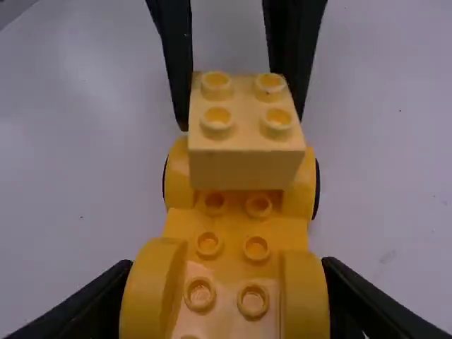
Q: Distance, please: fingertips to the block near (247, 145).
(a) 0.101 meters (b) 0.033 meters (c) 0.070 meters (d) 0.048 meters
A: d
